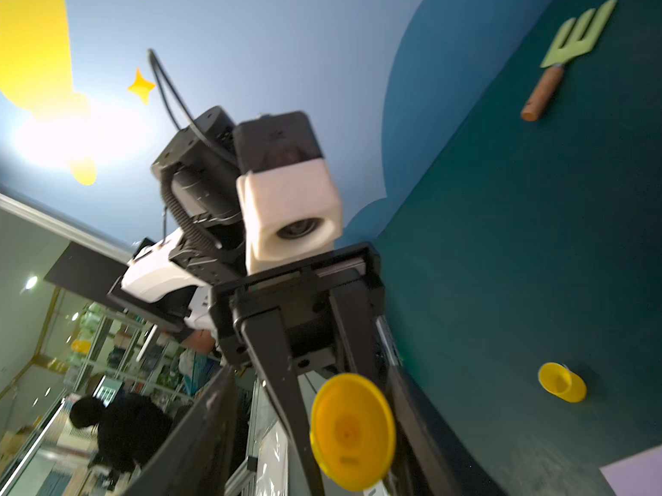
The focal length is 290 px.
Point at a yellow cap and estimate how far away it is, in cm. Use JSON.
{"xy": [353, 423], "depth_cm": 8.0}
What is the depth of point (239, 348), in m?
0.169
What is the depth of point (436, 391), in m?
0.395
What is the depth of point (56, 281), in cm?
79.2
